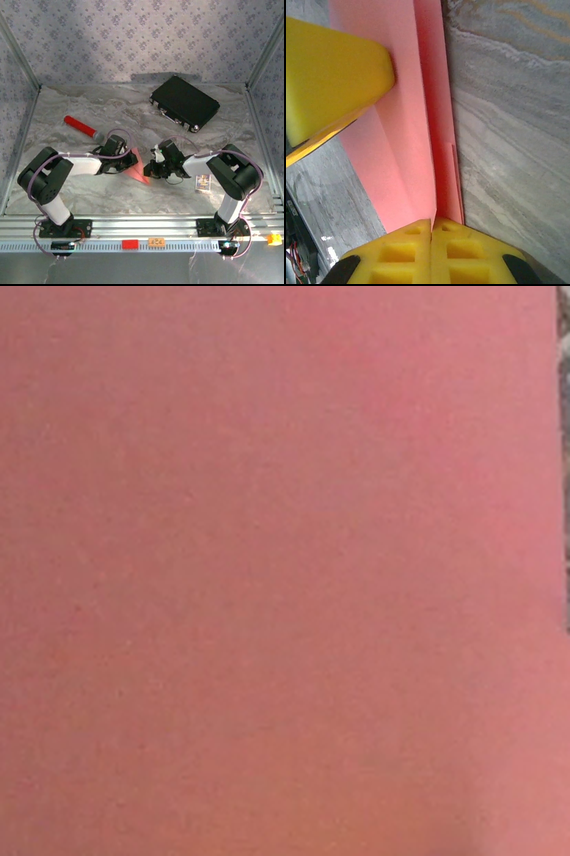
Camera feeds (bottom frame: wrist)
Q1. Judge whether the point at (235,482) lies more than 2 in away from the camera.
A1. Yes.

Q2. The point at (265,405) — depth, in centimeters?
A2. Approximately 7.5 cm.

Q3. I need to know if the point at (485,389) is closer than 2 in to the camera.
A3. No.

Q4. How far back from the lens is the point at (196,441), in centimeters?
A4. Approximately 7.3 cm.

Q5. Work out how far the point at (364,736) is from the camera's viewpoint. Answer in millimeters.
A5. Approximately 85 mm.

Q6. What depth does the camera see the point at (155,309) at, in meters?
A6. Approximately 0.070 m.

